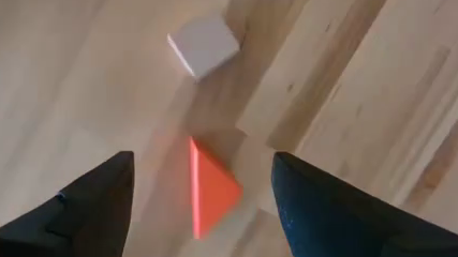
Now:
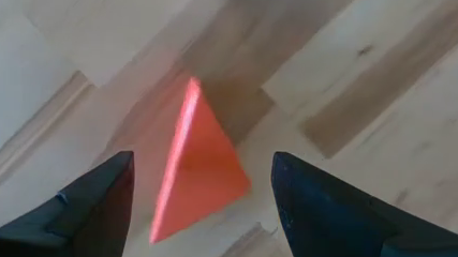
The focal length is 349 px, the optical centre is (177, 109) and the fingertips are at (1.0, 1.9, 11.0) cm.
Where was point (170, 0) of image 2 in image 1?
[162, 98]
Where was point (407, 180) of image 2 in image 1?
[343, 155]
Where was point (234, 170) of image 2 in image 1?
[231, 185]
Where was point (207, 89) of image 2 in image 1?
[202, 139]
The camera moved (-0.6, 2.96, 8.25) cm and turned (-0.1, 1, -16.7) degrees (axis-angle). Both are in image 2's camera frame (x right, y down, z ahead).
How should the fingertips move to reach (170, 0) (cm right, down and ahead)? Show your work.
In image 1: (162, 98)
Lens distortion: small
Corrected for the turn = (162, 98) rotated by (0.1, -1, 16.7) degrees = (160, 93)
Shift in y = 93 − 0 = 93 px
Pixels from centre = 93 − 109 = -16 px
Depth = (focal length × move down − pixels from centre × move ahead) ÷ shift = (349 × 2.96 − (-16) × 8.25) ÷ 93 = (1033.04 − (-132)) ÷ 93 = 1165.04 ÷ 93 = 12.5 cm
Right of the camera = (x − centre x) × depth ÷ focal length = (170 − 177) × 12.5 ÷ 349 = -0.3 cm
Down from the camera = (y − centre y) × depth ÷ focal length = (0 − 109) × 12.5 ÷ 349 = -3.9 cm
Offset = (right, down, depth) − fingertips = (-0.3, -3.9, 12.5) − (1.0, 1.9, 11.0) = (-1.3, -5.8, 1.5) cm
If I closed now, would that point be between the fingertips? no
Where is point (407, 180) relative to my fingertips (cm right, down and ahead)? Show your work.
In image 1: (343, 155)
Lens distortion: small
Corrected for the turn = (343, 155) rotated by (0.1, -1, 16.7) degrees = (316, 199)
Shift in x = 316 − 407 = -91 px
Pixels from centre = 316 − 177 = 139 px
Depth = (focal length × move right − pixels from centre × move ahead) ÷ shift = (349 × (-0.6) − 139 × 8.25) ÷ (-91) = (-209.4 − 1146.75) ÷ (-91) = -1356.15 ÷ (-91) = 14.9 cm
Right of the camera = (x − centre x) × depth ÷ focal length = (407 − 177) × 14.9 ÷ 349 = 9.8 cm
Down from the camera = (y − centre y) × depth ÷ focal length = (180 − 109) × 14.9 ÷ 349 = 3.0 cm
Offset = (right, down, depth) − fingertips = (9.8, 3.0, 14.9) − (1.0, 1.9, 11.0) = (8.8, 1.1, 3.9) cm
If I closed now, would that point be between the fingertips? no
